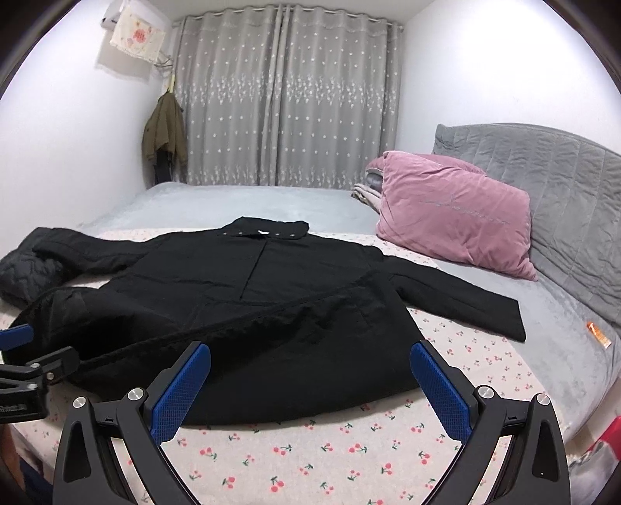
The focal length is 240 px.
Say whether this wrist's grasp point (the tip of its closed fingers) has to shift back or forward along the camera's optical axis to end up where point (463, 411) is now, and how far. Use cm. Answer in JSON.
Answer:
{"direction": "back", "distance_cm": 7.4}

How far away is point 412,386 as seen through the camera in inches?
9.69

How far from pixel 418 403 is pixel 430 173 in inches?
29.20

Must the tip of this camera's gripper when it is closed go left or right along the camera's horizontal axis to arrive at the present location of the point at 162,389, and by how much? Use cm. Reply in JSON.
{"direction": "left", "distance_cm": 5.4}

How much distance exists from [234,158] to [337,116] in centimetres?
120.4

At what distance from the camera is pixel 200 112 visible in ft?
6.194

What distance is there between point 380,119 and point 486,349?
2.775 meters

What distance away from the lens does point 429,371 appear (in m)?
0.085

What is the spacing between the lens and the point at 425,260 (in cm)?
64.1

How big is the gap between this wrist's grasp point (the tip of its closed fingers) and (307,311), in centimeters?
16.1

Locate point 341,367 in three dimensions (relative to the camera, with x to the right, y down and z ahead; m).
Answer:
(0.038, 0.115, 0.258)

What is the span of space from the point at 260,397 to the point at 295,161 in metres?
2.503

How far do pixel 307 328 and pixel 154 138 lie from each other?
89.83 inches

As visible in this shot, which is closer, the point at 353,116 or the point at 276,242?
the point at 276,242

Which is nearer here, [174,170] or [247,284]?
[247,284]

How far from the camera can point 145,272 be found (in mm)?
379

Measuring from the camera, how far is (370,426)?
0.696 feet

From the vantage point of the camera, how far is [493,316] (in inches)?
12.85

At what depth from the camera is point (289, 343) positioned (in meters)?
0.274

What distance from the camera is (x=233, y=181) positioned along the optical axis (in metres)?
2.315

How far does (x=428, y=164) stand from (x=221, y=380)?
2.888 feet

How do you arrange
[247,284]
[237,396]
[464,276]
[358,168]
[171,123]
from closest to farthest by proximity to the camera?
1. [237,396]
2. [247,284]
3. [464,276]
4. [171,123]
5. [358,168]

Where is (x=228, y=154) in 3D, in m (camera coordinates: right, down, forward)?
(-0.841, -1.190, 2.167)

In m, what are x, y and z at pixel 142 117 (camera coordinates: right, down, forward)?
(-1.556, -1.409, 1.453)

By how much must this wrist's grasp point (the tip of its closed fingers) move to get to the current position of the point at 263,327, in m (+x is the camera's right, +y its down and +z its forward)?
(-0.052, 0.030, 0.128)

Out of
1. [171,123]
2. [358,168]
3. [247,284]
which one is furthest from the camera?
[358,168]

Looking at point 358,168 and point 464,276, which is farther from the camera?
point 358,168
